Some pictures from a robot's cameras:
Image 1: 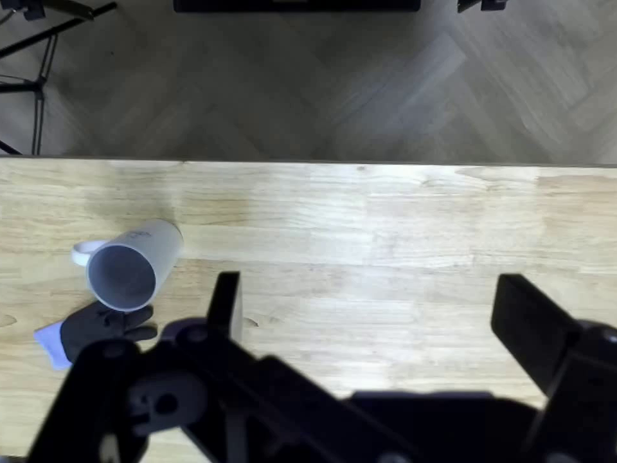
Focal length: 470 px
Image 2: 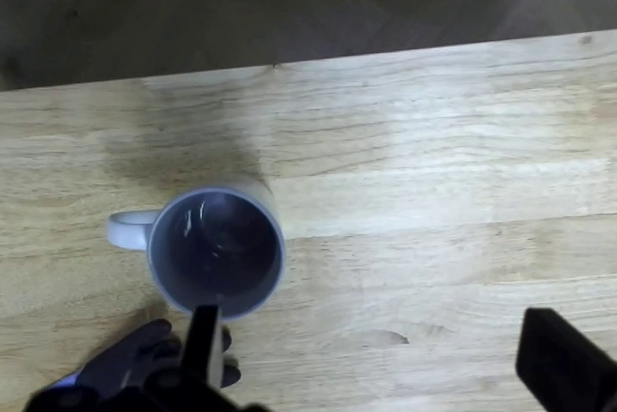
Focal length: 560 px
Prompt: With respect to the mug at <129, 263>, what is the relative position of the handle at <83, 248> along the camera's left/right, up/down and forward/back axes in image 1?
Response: 0.036 metres left, 0.021 metres up, 0.059 metres back

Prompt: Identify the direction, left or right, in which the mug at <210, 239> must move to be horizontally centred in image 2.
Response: Right

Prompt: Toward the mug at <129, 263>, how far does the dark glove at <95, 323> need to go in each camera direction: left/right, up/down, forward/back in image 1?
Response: 0.068 metres right, 0.092 metres up, 0.057 metres back

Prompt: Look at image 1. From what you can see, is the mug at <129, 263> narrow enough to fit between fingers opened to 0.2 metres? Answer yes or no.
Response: Yes

